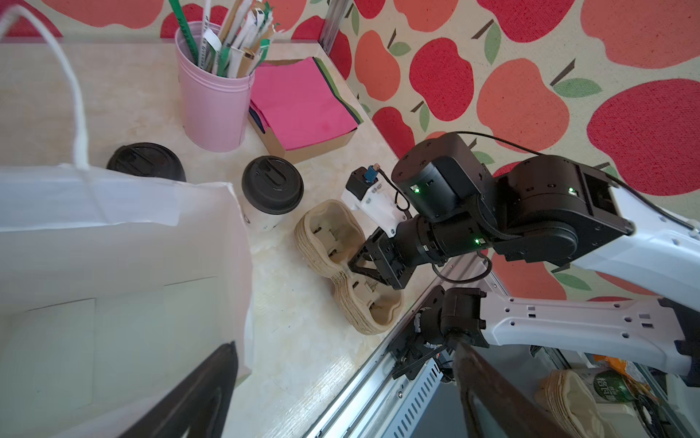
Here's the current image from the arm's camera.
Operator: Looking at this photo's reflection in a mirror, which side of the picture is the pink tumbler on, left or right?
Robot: Right.
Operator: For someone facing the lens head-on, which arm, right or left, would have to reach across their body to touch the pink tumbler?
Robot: Left.
